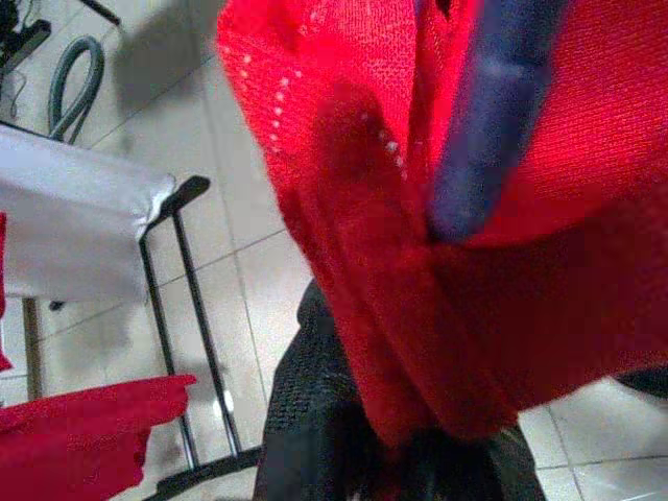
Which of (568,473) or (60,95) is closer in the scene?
(568,473)

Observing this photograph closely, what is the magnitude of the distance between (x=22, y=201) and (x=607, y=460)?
42.38 inches

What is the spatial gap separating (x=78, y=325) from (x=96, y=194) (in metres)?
0.456

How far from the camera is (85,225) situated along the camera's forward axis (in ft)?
2.923

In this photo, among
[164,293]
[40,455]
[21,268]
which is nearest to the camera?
[40,455]

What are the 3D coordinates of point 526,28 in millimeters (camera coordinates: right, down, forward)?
(21, -25, 47)

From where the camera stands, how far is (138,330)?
3.410ft

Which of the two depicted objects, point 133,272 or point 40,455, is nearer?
point 40,455

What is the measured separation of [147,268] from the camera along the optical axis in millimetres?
1029

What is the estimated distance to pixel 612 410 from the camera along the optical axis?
0.619 meters

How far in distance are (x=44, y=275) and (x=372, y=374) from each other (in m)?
0.968

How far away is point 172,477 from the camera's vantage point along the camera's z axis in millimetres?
947

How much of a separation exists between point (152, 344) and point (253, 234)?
0.380 m

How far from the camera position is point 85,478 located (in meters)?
0.717

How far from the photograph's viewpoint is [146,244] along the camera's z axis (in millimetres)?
1043

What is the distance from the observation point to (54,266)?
84.2 centimetres

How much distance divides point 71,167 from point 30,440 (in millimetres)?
503

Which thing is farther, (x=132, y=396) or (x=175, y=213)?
(x=175, y=213)

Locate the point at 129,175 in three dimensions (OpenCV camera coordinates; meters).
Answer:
(-0.464, -0.171, 0.929)

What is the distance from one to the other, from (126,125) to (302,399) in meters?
1.272

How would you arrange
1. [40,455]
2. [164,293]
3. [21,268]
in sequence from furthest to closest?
[164,293], [21,268], [40,455]

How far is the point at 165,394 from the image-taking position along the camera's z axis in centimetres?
77.3

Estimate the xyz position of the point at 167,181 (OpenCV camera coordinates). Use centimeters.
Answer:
(-41.3, -17.3, 101.0)
